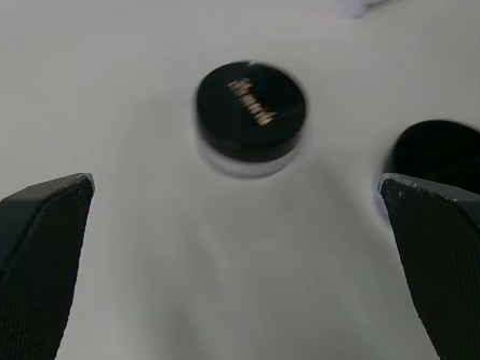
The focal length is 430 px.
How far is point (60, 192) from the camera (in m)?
0.082
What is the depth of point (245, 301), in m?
0.168
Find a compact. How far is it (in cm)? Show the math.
Pixel: (249, 104)
Endpoints: (251, 62), (251, 176)
Size in the image = 176 - 62 = 114 px
True size ≈ 5.6 cm
Distance from the camera = focal length × true size / size in the image = 430 × 5.6 / 114 = 21.1 cm
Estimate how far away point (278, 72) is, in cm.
20.8
